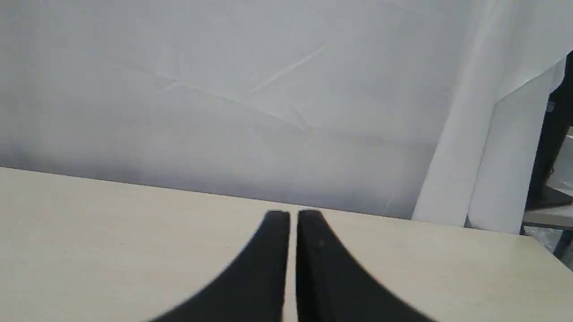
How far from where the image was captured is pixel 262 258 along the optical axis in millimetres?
86

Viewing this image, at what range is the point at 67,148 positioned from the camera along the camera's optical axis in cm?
71.7

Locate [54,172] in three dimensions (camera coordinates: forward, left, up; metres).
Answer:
(0.732, 0.422, -0.039)

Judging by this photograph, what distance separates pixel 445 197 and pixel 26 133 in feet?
2.458

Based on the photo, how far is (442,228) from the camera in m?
0.713

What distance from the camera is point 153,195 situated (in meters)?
0.664

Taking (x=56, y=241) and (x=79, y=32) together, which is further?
(x=79, y=32)

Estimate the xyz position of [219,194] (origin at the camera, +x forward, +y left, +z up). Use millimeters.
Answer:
(745, 126, -81)

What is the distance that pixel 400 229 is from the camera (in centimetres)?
68.3

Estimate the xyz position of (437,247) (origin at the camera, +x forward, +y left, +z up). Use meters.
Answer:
(0.642, -0.240, -0.154)

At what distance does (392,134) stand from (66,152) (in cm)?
58.3

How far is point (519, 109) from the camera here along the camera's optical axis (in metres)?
0.658

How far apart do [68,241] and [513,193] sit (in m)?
0.704

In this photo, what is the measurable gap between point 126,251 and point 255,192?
0.938ft

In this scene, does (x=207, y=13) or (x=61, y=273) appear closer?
(x=61, y=273)

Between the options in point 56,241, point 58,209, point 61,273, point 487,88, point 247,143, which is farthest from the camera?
point 247,143

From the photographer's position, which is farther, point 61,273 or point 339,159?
point 339,159

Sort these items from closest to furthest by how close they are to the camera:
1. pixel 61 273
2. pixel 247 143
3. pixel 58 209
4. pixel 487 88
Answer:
pixel 61 273, pixel 58 209, pixel 487 88, pixel 247 143

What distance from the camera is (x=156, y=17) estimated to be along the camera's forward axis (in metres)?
0.646

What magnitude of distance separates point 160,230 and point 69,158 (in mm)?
285

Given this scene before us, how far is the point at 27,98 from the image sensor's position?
2.259 feet

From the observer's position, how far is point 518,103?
2.145 feet

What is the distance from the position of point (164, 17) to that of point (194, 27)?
0.164 feet
